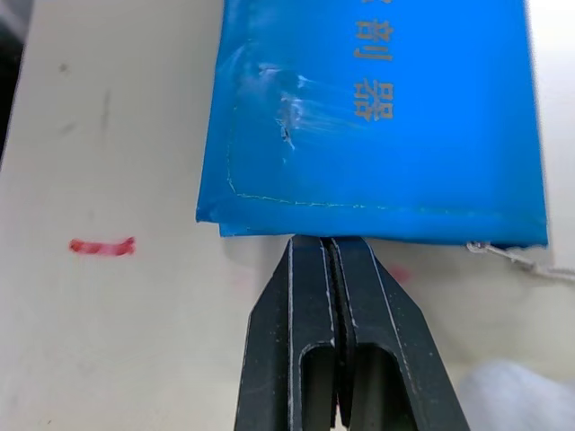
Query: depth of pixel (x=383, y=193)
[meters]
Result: I'd estimate 0.090 m.
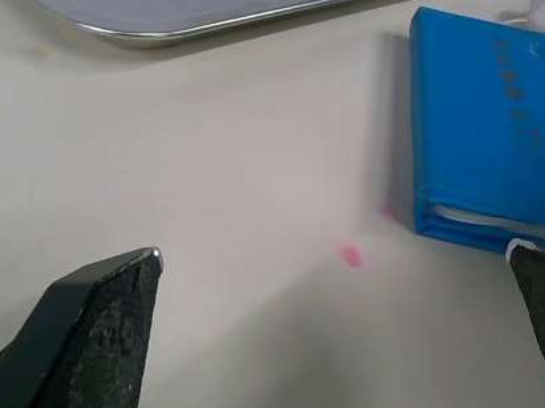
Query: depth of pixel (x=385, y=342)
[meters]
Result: I'd estimate 0.154 m.
